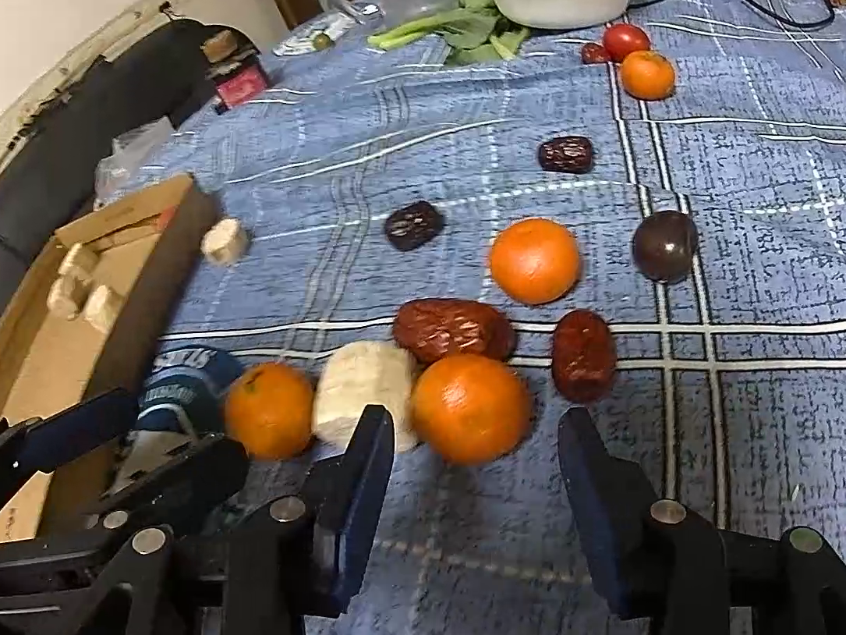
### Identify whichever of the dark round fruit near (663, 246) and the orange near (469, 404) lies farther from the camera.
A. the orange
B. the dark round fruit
B

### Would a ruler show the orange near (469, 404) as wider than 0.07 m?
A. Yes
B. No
B

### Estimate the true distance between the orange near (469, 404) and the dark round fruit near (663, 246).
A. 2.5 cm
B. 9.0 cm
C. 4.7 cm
B

